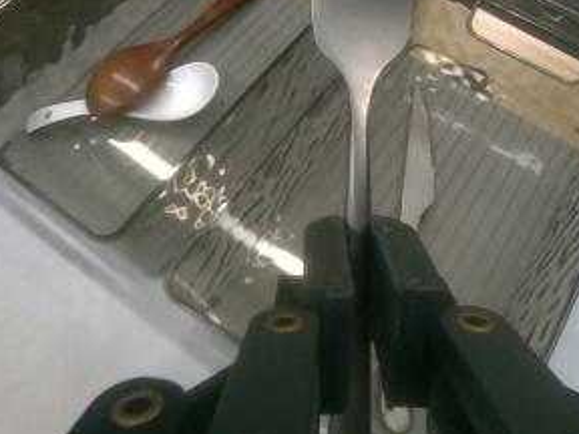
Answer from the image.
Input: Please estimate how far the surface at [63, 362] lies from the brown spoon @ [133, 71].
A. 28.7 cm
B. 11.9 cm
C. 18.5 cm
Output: C
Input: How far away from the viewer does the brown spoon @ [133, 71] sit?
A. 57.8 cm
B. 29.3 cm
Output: B
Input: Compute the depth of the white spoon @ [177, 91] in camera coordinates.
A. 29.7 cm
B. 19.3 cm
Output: A
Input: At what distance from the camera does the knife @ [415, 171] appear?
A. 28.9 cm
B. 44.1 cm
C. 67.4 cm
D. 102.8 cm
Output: A
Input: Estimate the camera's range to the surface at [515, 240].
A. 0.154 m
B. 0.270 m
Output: B
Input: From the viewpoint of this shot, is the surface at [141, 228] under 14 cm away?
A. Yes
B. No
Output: B
